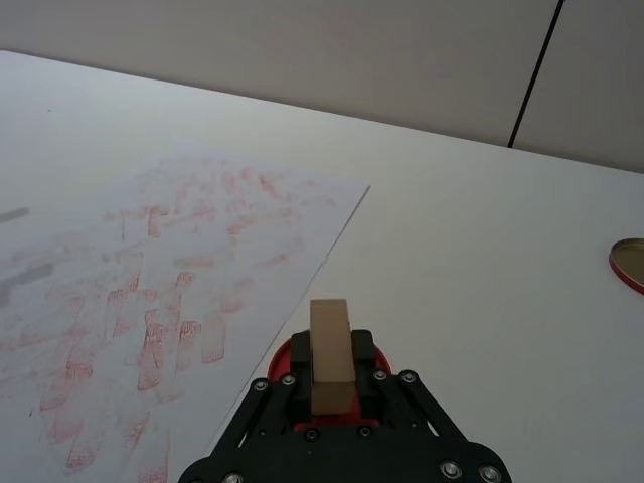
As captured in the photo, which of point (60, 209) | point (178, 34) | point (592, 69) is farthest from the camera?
point (178, 34)

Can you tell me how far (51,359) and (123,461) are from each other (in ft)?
0.251

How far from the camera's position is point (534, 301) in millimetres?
266

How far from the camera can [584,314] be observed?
259 mm

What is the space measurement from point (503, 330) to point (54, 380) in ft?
0.832

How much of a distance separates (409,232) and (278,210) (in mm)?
108

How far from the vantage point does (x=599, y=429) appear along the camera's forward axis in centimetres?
19.7

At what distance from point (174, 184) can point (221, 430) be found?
0.231 metres

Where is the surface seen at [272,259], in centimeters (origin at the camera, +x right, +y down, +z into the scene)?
(-3.7, 1.2, 28.1)

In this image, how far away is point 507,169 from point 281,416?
36.7 centimetres

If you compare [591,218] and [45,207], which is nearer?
[45,207]

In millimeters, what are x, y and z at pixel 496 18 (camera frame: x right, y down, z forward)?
(176, -227, 399)

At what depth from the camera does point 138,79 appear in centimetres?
56.6

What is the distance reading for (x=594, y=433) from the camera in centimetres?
19.5

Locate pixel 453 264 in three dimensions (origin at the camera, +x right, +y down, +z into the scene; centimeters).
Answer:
(9.5, 1.7, 28.9)

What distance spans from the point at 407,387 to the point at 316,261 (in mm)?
152

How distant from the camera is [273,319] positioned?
24.0cm

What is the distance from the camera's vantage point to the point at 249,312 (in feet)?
0.797

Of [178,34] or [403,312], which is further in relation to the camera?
[178,34]

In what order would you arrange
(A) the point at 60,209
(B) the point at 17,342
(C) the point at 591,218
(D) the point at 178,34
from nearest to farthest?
(B) the point at 17,342, (A) the point at 60,209, (C) the point at 591,218, (D) the point at 178,34

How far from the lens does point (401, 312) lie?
9.88 inches

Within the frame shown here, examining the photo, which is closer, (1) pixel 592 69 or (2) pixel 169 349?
(2) pixel 169 349

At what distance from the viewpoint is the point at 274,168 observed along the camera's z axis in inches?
15.00
